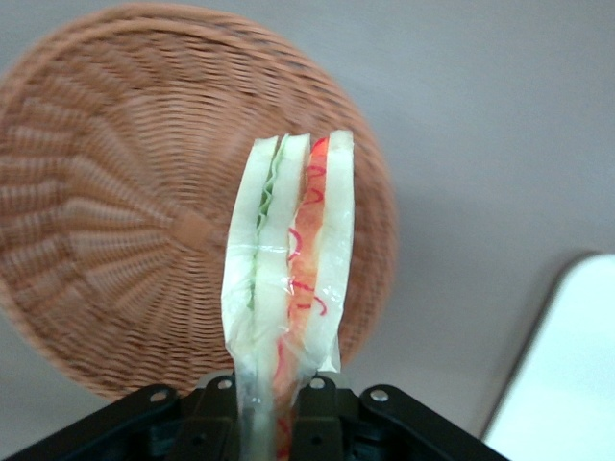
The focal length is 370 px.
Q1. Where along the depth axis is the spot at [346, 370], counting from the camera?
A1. 339mm

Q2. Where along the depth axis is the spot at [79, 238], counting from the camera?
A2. 298mm

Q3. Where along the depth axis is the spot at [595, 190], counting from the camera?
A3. 291mm

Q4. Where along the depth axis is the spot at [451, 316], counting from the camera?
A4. 323mm

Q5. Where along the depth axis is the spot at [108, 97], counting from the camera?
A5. 263mm

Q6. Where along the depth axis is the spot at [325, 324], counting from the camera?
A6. 134mm

